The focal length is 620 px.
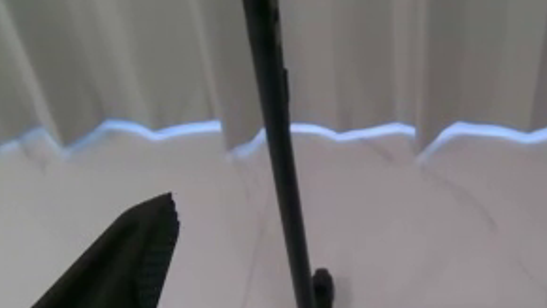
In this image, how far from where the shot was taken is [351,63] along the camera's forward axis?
4.279 feet

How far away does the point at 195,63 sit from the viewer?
4.500 ft

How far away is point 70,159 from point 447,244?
85.7 cm

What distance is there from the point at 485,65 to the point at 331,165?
0.389 m

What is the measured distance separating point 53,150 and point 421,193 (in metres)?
0.840

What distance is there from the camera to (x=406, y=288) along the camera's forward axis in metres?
1.027

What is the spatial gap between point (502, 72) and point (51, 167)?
100.1cm

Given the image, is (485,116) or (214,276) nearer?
(214,276)

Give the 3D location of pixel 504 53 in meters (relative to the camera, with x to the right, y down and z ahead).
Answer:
(0.479, -0.207, 1.237)

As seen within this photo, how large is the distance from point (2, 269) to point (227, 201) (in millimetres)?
430

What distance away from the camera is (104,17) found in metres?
1.350

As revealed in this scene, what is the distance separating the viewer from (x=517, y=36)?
3.950 ft

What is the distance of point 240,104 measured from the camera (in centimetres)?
136.7

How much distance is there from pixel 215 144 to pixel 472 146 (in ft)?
1.895

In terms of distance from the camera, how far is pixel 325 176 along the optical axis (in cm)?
129.7

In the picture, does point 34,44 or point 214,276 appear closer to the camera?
point 214,276

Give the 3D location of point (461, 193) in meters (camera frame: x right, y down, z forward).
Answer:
(0.385, 0.080, 1.208)

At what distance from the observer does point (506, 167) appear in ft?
4.123

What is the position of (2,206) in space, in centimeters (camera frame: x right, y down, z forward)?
(-54.8, 11.5, 134.0)

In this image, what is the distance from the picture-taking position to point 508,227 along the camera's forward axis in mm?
1112
